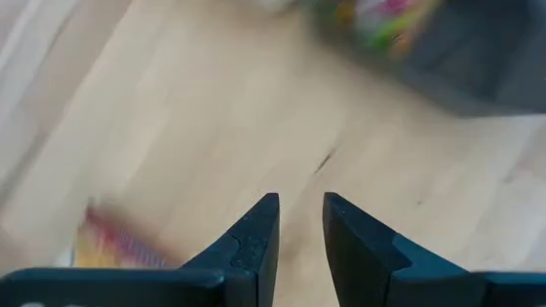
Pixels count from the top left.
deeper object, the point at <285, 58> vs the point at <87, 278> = the point at <285, 58>
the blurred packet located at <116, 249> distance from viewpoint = 276 mm
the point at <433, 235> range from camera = 288 mm
